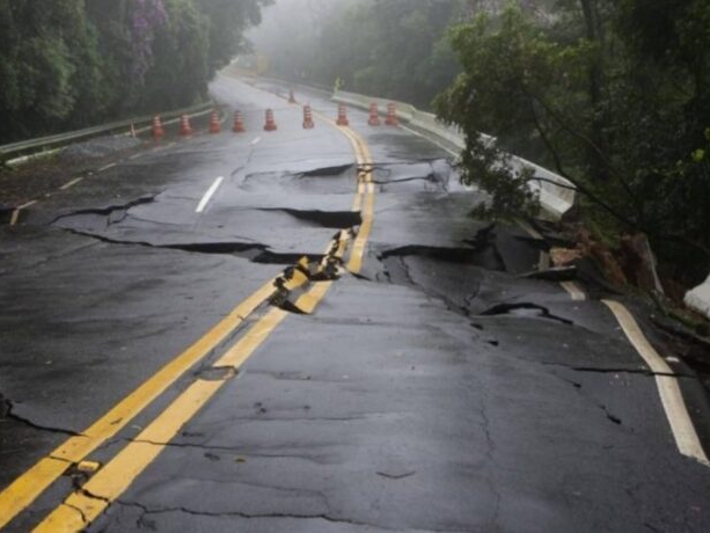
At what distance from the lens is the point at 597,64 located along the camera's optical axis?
1497 centimetres

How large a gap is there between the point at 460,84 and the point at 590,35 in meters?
7.55

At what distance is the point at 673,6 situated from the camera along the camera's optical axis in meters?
12.4

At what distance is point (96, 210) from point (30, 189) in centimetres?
341

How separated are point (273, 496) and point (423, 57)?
41.3 metres

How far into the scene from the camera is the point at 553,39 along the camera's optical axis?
67.0ft

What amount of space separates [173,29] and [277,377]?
34.6 metres

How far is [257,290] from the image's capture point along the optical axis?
7.62m

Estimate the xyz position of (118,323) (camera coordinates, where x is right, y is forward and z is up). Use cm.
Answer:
(-194, 648, -47)

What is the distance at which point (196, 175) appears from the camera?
17.0 metres

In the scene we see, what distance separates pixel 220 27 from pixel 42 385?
166 ft

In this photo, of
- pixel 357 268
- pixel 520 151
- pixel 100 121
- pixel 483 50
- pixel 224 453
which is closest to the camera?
pixel 224 453

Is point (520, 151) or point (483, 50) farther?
point (520, 151)

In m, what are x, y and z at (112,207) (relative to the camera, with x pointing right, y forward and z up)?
(-3.94, 12.83, 0.95)

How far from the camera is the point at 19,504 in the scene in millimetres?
3320

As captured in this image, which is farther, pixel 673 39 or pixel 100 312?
pixel 673 39

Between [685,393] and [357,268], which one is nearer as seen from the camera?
[685,393]

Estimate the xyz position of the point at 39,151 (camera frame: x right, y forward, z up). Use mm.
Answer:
(-8649, 21610, 3164)

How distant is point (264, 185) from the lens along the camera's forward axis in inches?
600

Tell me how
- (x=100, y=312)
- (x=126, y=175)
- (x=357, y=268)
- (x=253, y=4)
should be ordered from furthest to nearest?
(x=253, y=4), (x=126, y=175), (x=357, y=268), (x=100, y=312)

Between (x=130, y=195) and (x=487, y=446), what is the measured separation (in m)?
11.4

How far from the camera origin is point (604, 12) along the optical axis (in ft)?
64.3

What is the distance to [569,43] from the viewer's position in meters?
19.9
